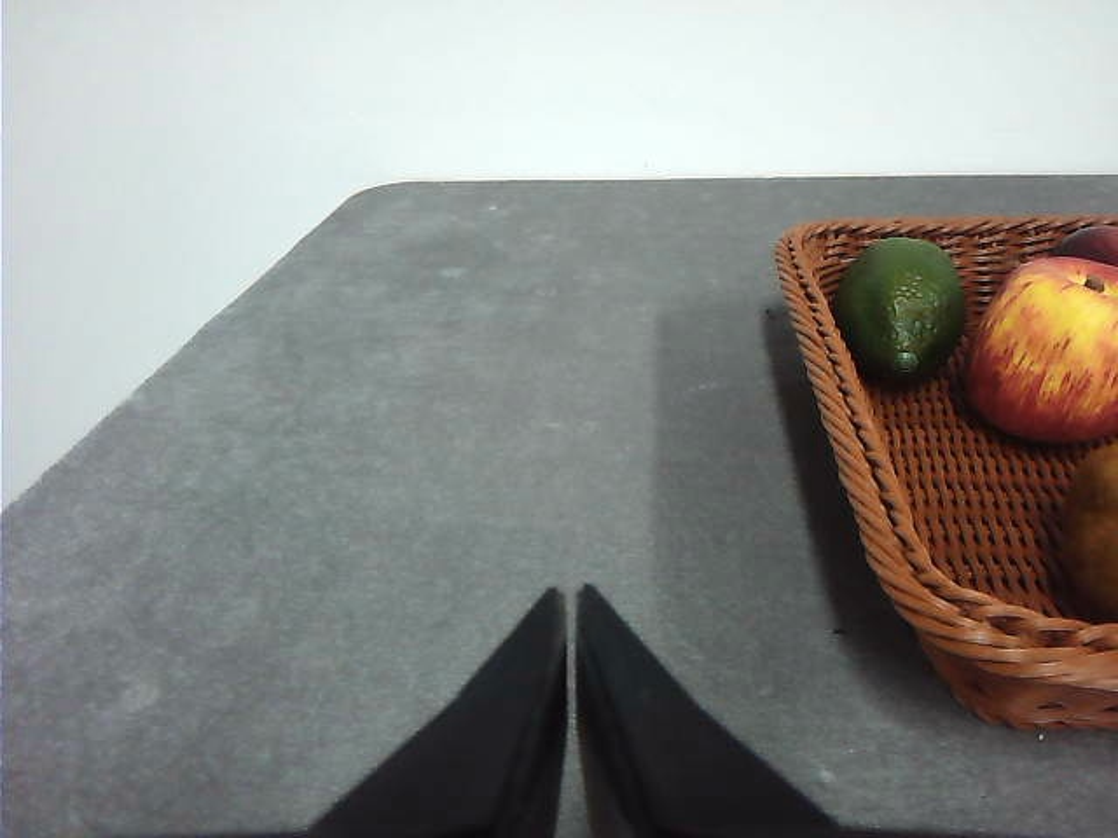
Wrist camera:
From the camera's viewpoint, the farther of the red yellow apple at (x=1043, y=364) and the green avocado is the green avocado.
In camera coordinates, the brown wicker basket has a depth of 29.6 centimeters.
